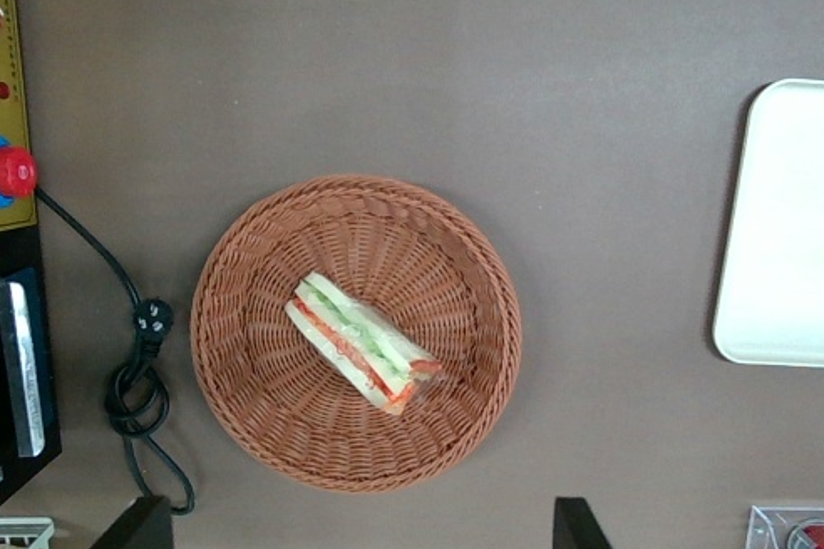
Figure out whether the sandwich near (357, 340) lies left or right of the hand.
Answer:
Hmm, left.
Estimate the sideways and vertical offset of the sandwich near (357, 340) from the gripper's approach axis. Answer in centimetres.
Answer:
Go 3.4 cm left and 4.4 cm down.
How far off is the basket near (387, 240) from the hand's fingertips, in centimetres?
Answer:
Estimated at 44.4 cm.
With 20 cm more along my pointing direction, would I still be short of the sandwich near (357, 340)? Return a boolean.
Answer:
True
